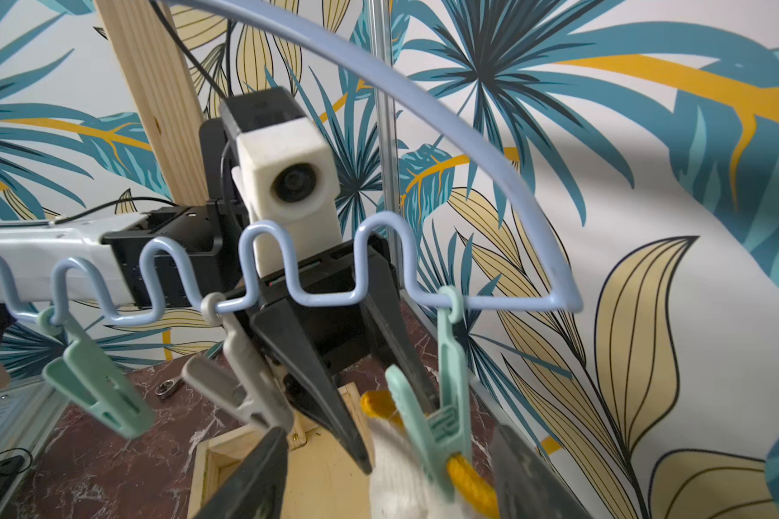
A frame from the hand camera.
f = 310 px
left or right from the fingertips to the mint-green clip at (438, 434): right
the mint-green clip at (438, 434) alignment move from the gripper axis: right 20 millimeters; down 24 millimeters
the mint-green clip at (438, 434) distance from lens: 124 millimeters
